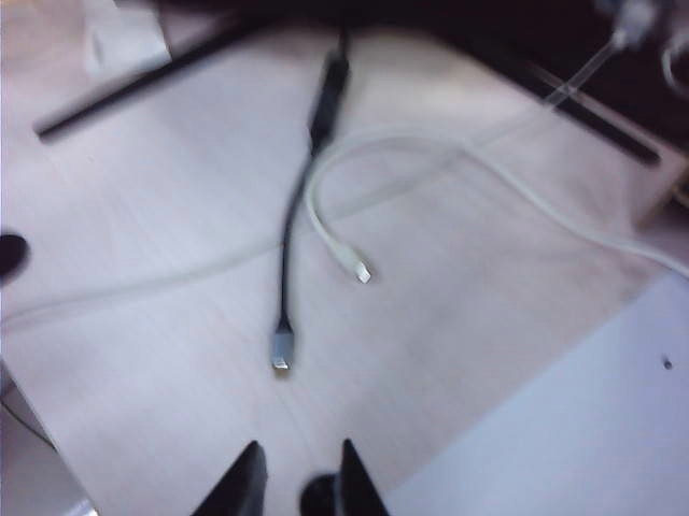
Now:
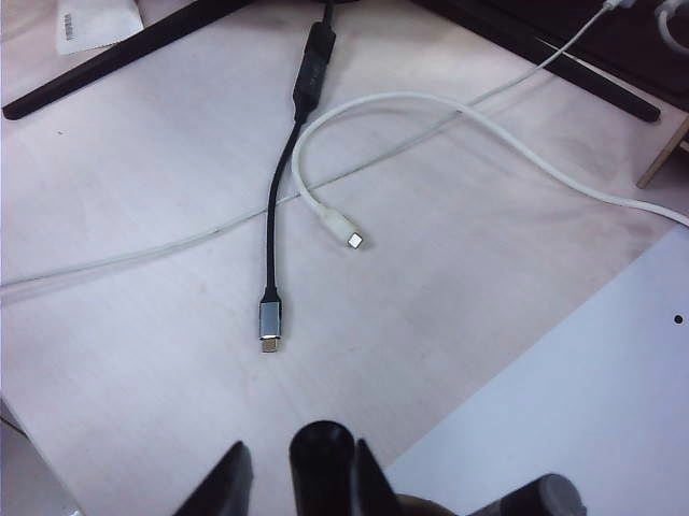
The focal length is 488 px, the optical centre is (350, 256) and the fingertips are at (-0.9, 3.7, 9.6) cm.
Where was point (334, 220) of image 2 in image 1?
[345, 255]
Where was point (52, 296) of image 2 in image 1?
[81, 318]
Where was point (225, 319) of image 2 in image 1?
[239, 345]
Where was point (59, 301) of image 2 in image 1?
[87, 322]
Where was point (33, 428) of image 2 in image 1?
[60, 439]
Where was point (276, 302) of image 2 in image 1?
[288, 332]
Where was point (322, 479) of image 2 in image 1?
out of view
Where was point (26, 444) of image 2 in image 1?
[52, 454]
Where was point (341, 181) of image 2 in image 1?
[353, 215]
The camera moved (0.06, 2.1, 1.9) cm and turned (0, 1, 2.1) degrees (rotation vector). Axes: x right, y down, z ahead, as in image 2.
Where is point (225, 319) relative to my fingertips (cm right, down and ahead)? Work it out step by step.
Match in image 1: (239, 345)
Lens distortion: small
Without the rotation = (239, 345) rotated by (0, -1, -2.1) degrees = (233, 350)
Disparity in y = 350 - 319 = 31 px
Pixels from centre = 350 - 256 = 94 px
Depth = (focal length * move down - pixels from centre * move ahead) / disparity = (488 * 2.1 - 94 * 1.9) / 31 = (1024.8 - 178.6) / 31 = 846.2 / 31 = 27.3 cm
Right of the camera = (x - centre x) * depth / focal length = (225 - 350) * 27.3 / 488 = -7.0 cm
Down from the camera = (y - centre y) * depth / focal length = (319 - 256) * 27.3 / 488 = 3.5 cm
Offset = (right, down, depth) - fingertips = (-7.0, 3.5, 27.3) - (-0.9, 3.7, 9.6) = (-6.1, -0.2, 17.7) cm
Between the fingers? no
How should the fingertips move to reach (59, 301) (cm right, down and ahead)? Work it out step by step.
Match in image 1: (87, 322)
Lens distortion: small
Without the rotation = (87, 322) rotated by (0, -1, -2.1) degrees = (79, 332)
Disparity in y = 332 - 301 = 31 px
Pixels from centre = 332 - 256 = 76 px
Depth = (focal length * move down - pixels from centre * move ahead) / disparity = (488 * 2.1 - 76 * 1.9) / 31 = (1024.8 - 144.4) / 31 = 880.4 / 31 = 28.4 cm
Right of the camera ≈ -16.8 cm
Down from the camera ≈ 2.6 cm
Offset = (right, down, depth) - fingertips = (-16.8, 2.6, 28.4) - (-0.9, 3.7, 9.6) = (-15.9, -1.1, 18.8) cm
Between the fingers? no
